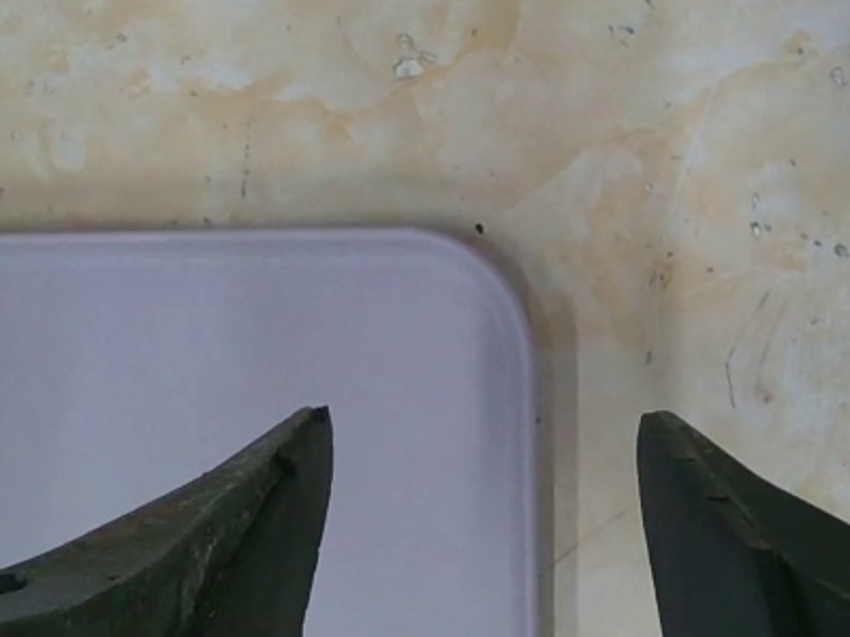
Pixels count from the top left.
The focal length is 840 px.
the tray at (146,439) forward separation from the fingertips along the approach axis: 5.1 centimeters
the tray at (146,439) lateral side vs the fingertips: Left
